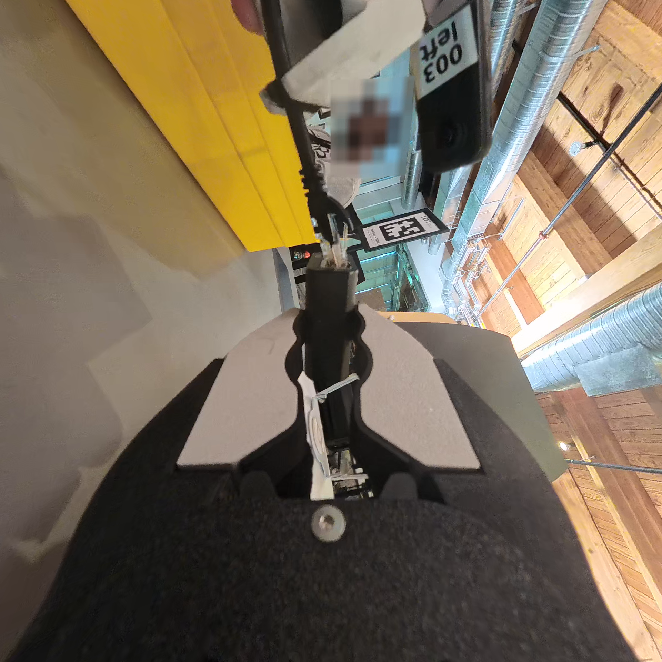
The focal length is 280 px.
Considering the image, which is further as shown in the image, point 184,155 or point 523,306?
point 523,306

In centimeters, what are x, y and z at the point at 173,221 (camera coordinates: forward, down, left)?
(21.2, -8.4, 12.1)

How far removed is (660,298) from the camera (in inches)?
65.26

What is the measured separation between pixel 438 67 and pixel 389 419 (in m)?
0.22

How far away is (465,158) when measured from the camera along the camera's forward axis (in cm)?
19.0

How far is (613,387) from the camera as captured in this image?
2098mm

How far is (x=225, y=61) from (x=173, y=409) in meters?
0.22

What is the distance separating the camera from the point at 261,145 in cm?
23.7

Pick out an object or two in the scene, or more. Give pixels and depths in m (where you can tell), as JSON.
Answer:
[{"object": "clear plug", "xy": [333, 247]}, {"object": "black panel", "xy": [483, 376], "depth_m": 0.506}, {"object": "yellow bin", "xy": [200, 107], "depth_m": 0.204}]

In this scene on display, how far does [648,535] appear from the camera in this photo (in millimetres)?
2930

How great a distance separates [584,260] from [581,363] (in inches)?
46.86

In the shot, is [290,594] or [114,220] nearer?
[290,594]

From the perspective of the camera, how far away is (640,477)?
3.07 m

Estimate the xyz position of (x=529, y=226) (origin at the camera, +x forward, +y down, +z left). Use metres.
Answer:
(3.817, -1.443, -2.722)

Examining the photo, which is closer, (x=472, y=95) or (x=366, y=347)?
(x=366, y=347)

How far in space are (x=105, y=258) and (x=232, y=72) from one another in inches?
5.93

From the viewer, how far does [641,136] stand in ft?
7.51

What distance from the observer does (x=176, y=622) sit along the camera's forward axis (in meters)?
0.04
